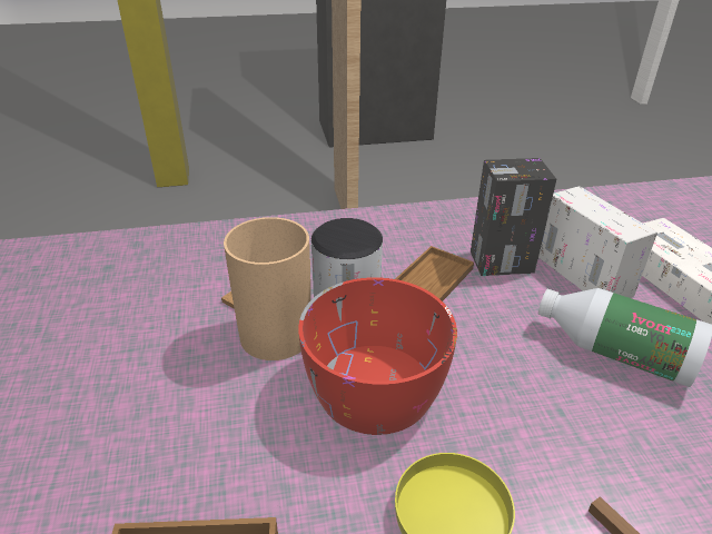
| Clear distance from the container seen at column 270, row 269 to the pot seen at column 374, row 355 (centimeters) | 1.9 |
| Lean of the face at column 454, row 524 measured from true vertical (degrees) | 90 |
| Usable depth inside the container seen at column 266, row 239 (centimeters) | 12.2 |
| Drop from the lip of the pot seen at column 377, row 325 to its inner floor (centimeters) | 7.8 |
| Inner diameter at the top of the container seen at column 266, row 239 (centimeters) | 7.7 |
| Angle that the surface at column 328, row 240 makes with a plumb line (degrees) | 90 |
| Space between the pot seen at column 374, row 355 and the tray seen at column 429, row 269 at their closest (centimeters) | 7.9 |
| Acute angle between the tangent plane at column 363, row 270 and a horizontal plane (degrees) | 90 |
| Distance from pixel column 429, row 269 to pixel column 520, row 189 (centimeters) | 15.0 |
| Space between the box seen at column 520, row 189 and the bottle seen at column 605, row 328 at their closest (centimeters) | 8.1 |
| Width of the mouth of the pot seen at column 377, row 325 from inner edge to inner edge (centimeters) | 13.6 |
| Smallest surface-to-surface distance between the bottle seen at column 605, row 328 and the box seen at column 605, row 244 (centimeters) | 3.6 |
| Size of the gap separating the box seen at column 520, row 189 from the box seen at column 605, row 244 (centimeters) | 1.5 |
